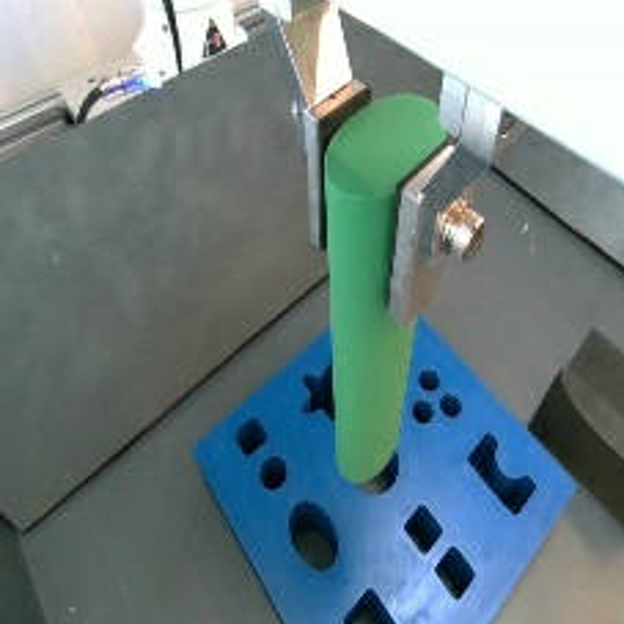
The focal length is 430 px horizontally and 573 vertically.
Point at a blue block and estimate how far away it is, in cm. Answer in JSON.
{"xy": [413, 584], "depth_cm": 31.6}
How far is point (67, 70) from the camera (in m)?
0.635
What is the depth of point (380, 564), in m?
0.323
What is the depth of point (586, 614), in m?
0.355
